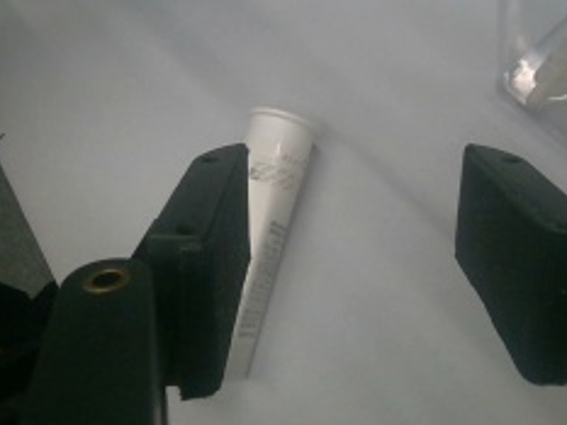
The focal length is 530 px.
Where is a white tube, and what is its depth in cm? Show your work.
Location: (283, 134)
Opposite edges: (233, 378), (286, 112)
Size in pixels = sqrt((286 - 233)^2 + (378 - 112)^2) = 271 px
True size ≈ 9.0 cm
Depth = focal length * true size / size in pixels = 530 * 9.0 / 271 = 17.6 cm
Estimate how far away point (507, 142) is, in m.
0.177
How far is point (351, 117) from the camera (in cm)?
19.8
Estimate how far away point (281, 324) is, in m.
0.177
